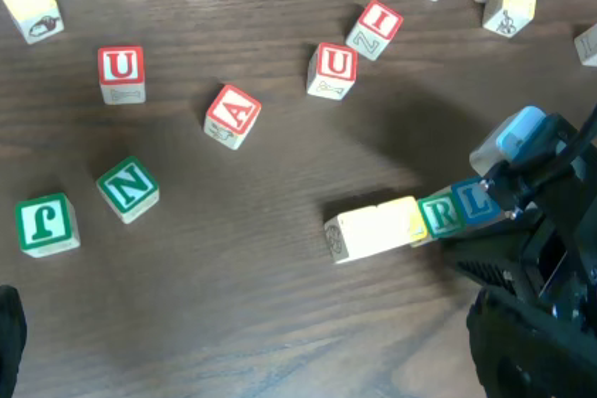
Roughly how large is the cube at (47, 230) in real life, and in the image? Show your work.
Real size ≈ 3.3 cm
Edge pixels: (39, 199), (53, 252)
Size in the image = sqrt((53 - 39)^2 + (252 - 199)^2) = 55 px
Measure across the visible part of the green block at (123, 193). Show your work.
Real size ≈ 3.1 cm
Edge pixels: (109, 205), (149, 173)
Size in the image = sqrt((149 - 109)^2 + (205 - 173)^2) = 51 px
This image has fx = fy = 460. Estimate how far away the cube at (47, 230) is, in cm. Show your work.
Depth = focal length * real size / size in the image = 460 * 3.3 / 55 = 27.6 cm
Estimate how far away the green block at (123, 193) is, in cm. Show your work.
Depth = focal length * real size / size in the image = 460 * 3.1 / 51 = 28.0 cm
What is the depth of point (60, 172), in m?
0.31
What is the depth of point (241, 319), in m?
0.30
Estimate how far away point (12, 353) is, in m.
0.09
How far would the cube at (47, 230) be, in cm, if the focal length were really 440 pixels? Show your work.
Depth = focal length * real size / size in the image = 440 * 3.3 / 55 = 26.4 cm
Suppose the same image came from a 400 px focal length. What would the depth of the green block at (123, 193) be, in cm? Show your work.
Depth = focal length * real size / size in the image = 400 * 3.1 / 51 = 24.3 cm
